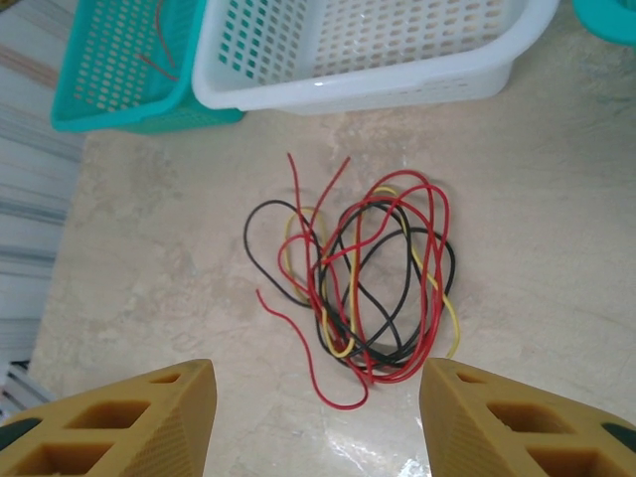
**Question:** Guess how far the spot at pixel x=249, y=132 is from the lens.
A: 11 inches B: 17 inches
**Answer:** B

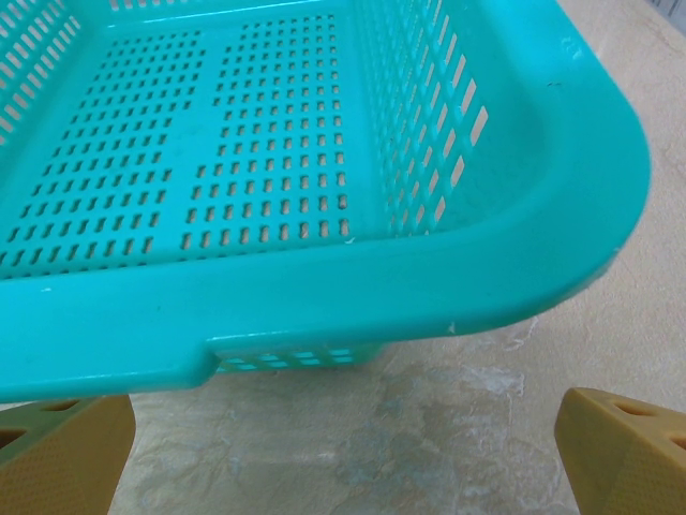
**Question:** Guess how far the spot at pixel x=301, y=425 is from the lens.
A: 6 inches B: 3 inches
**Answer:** A

